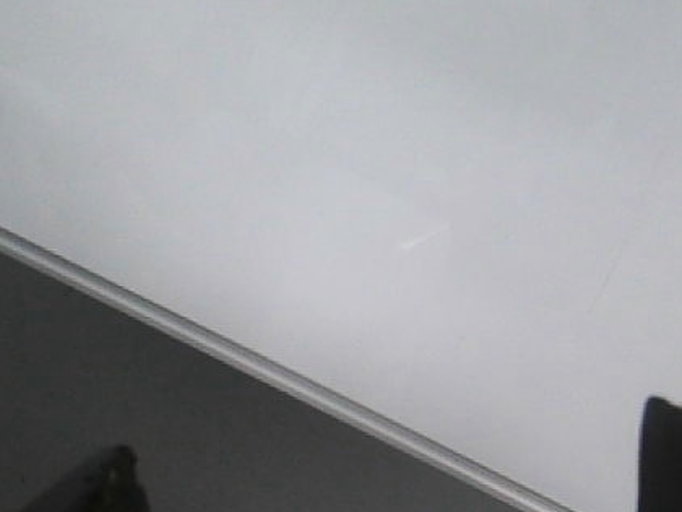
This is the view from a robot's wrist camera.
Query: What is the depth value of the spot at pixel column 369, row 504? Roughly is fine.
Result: 111 centimeters
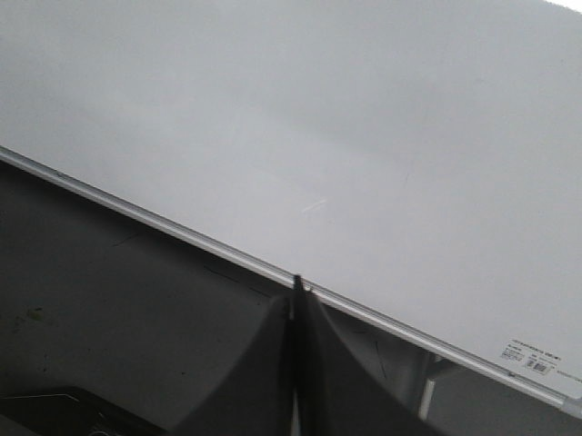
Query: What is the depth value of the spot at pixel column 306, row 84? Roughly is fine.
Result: 38 centimeters
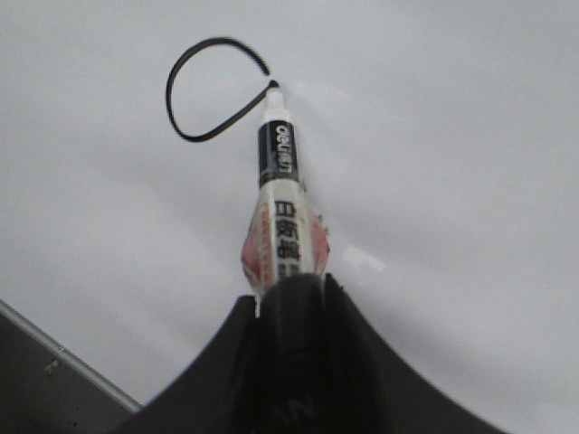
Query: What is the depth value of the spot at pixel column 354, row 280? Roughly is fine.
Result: 21 centimeters
